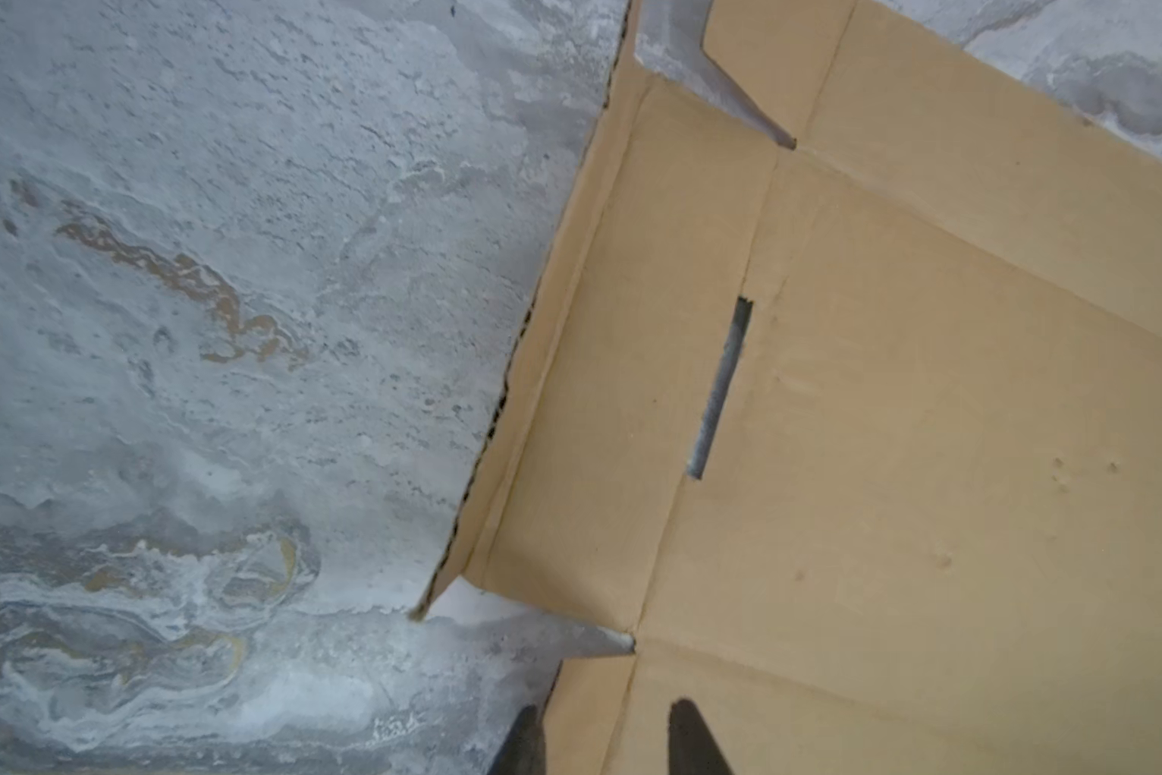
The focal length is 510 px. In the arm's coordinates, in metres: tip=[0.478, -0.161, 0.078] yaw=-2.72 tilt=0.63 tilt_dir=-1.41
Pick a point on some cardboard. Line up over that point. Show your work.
Cardboard: at (977, 592)
Where the gripper would land: (561, 650)
Offset right in the picture ≈ 0.149 m
Offset up in the picture ≈ 0.011 m
Picture right, in the arm's axes = (cos(yaw), sin(yaw)) = (cos(-2.72), sin(-2.72)) = (-0.912, -0.409)
Picture up, in the arm's axes = (-sin(yaw), cos(yaw)) = (0.409, -0.912)
Move = offset right × picture right + offset up × picture up = 0.149 × (-0.912, -0.409) + 0.011 × (0.409, -0.912) = (-0.131, -0.071) m
Target = tip + move = (0.478, -0.161) + (-0.131, -0.071) = (0.347, -0.232) m
Length of the move = √((-0.131)² + (-0.071)²) = 0.149 m
Lined up before moving (within 0.02 m)? 0.149 ≥ 0.02, so no
